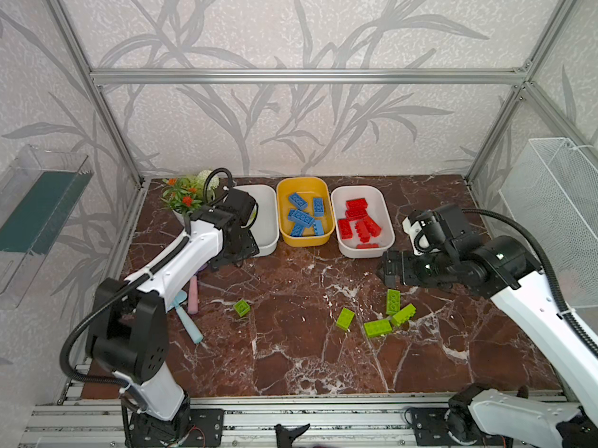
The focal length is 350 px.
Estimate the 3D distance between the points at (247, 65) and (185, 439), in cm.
90.6
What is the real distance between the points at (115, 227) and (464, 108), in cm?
116.6
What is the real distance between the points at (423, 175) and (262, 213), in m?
0.603
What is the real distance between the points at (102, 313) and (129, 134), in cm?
82.9
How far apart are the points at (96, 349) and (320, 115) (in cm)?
85.7
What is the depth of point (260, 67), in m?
0.963
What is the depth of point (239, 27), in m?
0.885
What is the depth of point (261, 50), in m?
0.930
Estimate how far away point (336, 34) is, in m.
0.899
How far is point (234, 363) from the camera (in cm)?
84.0
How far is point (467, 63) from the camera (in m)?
0.962
